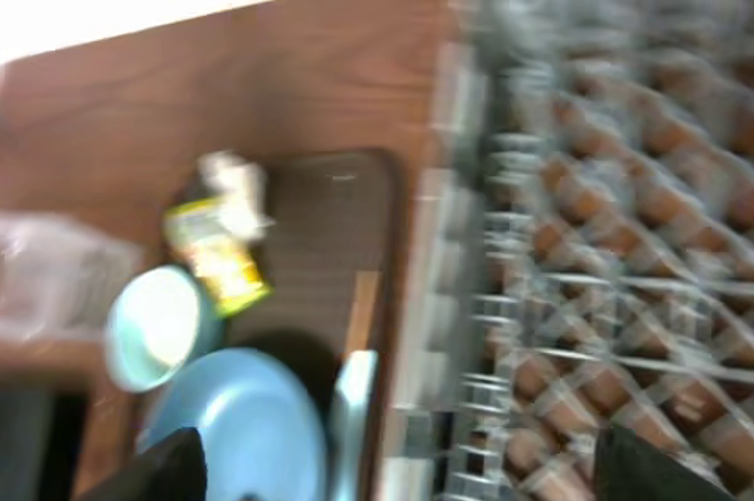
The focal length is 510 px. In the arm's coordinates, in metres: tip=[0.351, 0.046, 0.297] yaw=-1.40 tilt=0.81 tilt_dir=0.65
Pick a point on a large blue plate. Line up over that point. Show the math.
Large blue plate: pixel (235, 396)
Where the gripper would land: (590, 434)
Error right in the image ≈ -0.321 m
Error up in the image ≈ 0.030 m
Image right, in the arm's axes = (cos(yaw), sin(yaw)) = (cos(-1.40), sin(-1.40)) = (0.170, -0.985)
Image up, in the arm's axes = (-sin(yaw), cos(yaw)) = (0.985, 0.170)
Move = error right × image right + error up × image up = -0.321 × (0.170, -0.985) + 0.030 × (0.985, 0.170) = (-0.025, 0.321) m
Target = tip + move = (0.351, 0.046) + (-0.025, 0.321) = (0.326, 0.367) m
Distance to move = √((-0.025)² + 0.321²) = 0.322 m
Lined up before the move (within 0.02 m)? 0.322 ≥ 0.02, so no
